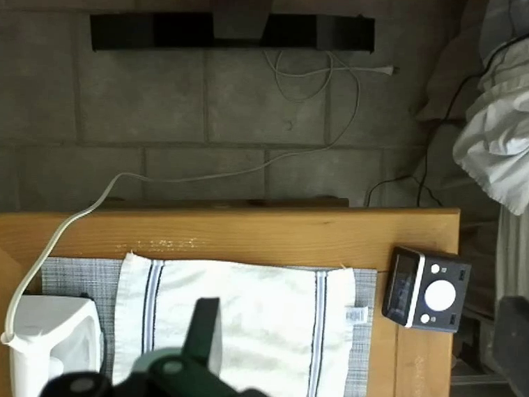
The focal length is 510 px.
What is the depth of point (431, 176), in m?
1.355
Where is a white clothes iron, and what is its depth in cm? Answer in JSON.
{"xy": [57, 317], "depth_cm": 60.0}
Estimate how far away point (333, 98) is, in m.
1.349
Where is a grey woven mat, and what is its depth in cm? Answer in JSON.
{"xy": [90, 275], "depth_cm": 66.8}
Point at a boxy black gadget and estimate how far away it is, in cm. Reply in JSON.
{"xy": [456, 268], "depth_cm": 64.3}
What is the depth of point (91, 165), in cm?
131.8
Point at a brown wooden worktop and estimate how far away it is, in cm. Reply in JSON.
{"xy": [247, 233], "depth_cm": 67.4}
